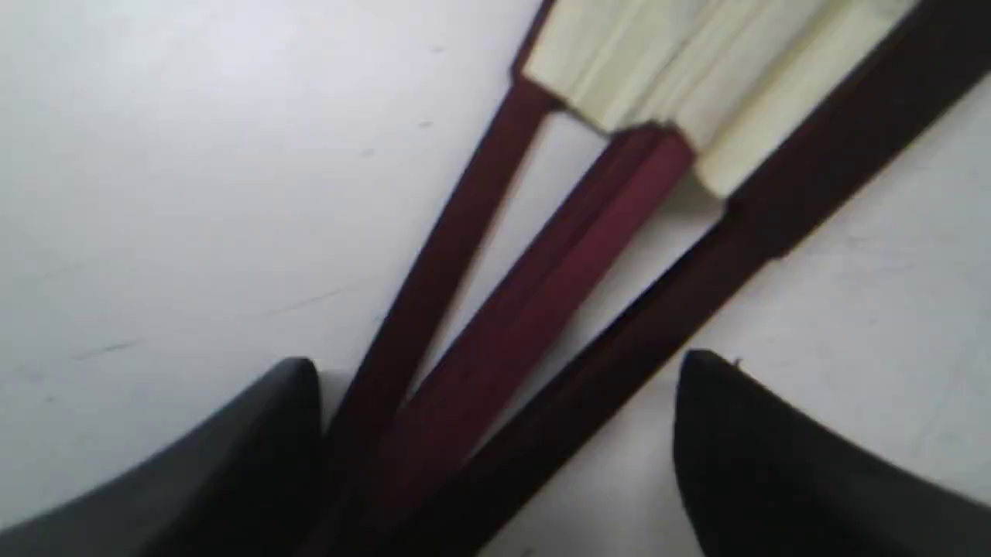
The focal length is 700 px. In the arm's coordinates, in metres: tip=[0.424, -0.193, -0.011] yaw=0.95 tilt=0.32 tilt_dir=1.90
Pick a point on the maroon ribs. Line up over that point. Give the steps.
Maroon ribs: at (541, 295)
Spot straight below the gripper: (485, 387)
Gap right in the image ≈ 0.010 m
Gap up in the image ≈ 0.018 m
Image right, in the arm's axes = (cos(yaw), sin(yaw)) = (cos(0.95), sin(0.95)) = (0.582, 0.813)
Image up, in the arm's axes = (-sin(yaw), cos(yaw)) = (-0.813, 0.582)
Move = gap right * image right + gap up * image up = 0.010 * (0.582, 0.813) + 0.018 * (-0.813, 0.582) = (-0.009, 0.019) m
Target = tip + move = (0.424, -0.193) + (-0.009, 0.019) = (0.415, -0.174) m
Length of the move = sqrt((-0.009)^2 + 0.019^2) = 0.021 m
Lined up already (within 0.02 m)? 0.021 >= 0.02, so no
